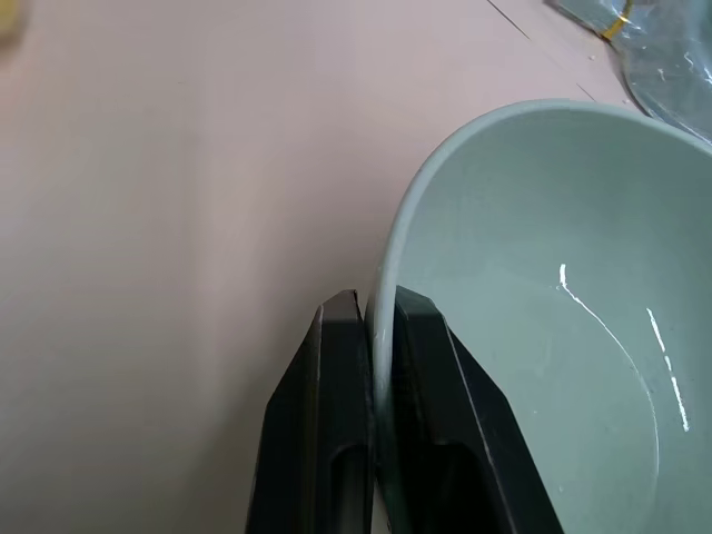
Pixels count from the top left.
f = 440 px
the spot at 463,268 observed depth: 126 millimeters.
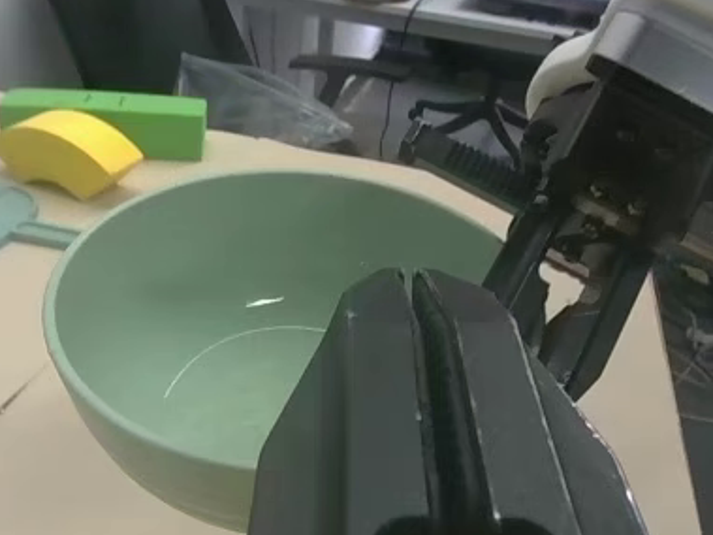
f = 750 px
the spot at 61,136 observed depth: 631 millimeters.
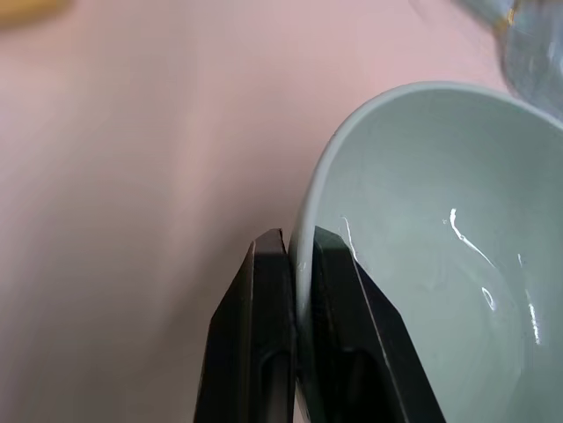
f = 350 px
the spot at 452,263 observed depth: 148 millimeters.
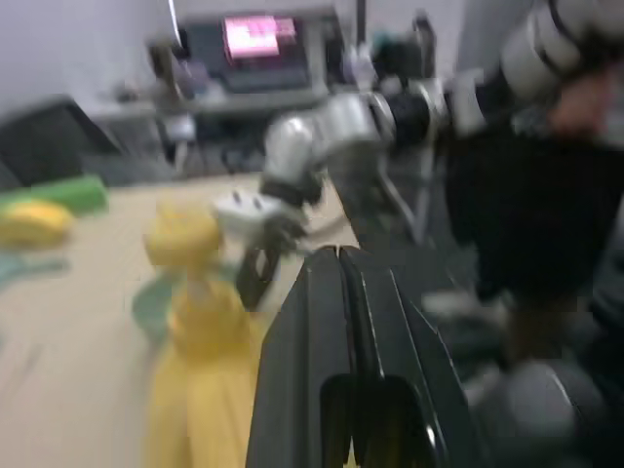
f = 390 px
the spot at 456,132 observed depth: 458 millimeters.
